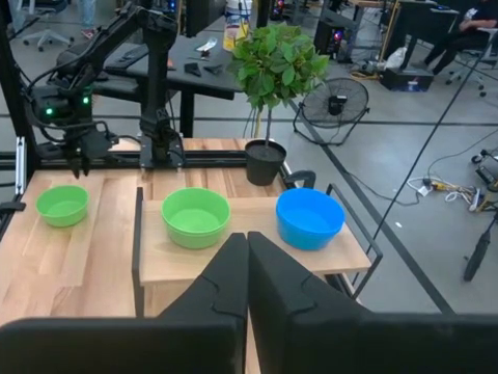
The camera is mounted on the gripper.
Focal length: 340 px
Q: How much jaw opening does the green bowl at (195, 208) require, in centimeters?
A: approx. 11.4 cm
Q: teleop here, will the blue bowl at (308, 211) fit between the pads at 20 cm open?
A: yes
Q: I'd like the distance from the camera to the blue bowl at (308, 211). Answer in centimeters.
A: approx. 63.1 cm
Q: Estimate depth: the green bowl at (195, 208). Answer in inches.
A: approx. 24.9 in
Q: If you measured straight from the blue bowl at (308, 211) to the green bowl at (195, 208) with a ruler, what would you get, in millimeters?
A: approx. 212 mm
